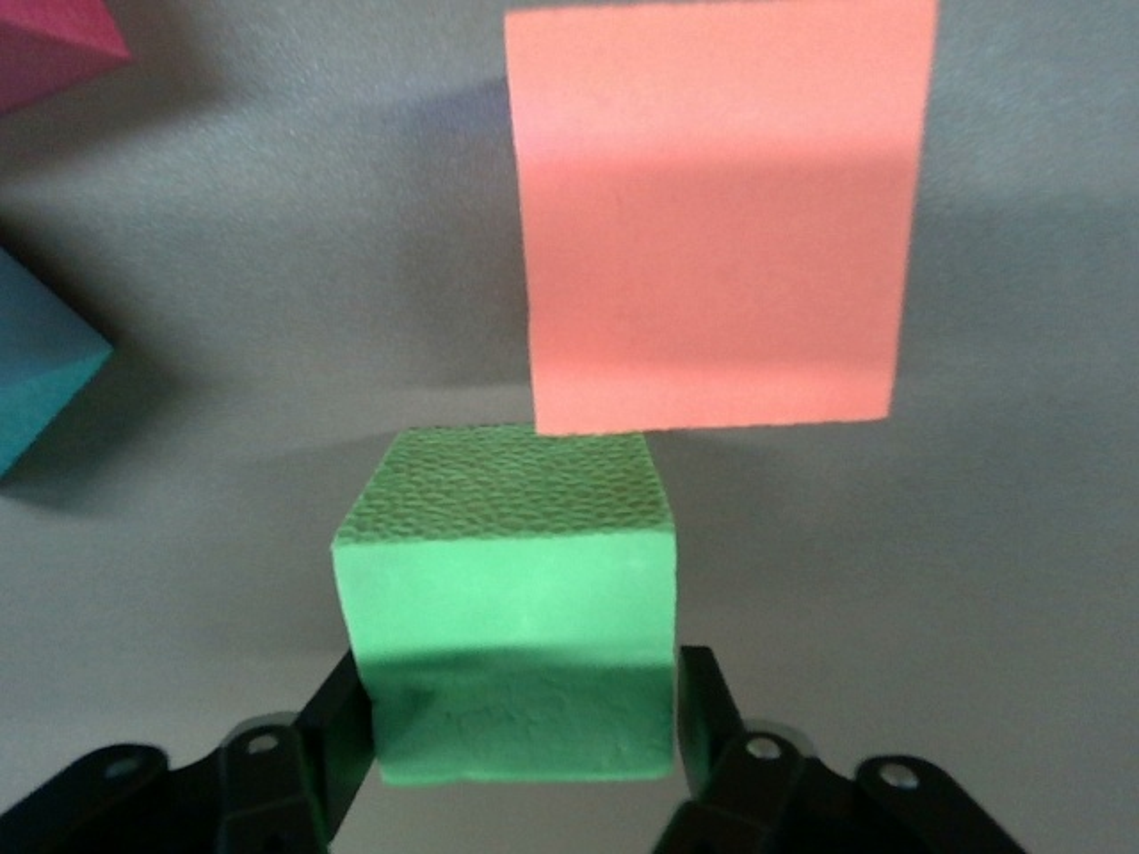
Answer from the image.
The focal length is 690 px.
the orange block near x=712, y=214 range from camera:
4.0 in.
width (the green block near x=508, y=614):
2.4 in.
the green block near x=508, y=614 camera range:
5.0 in.
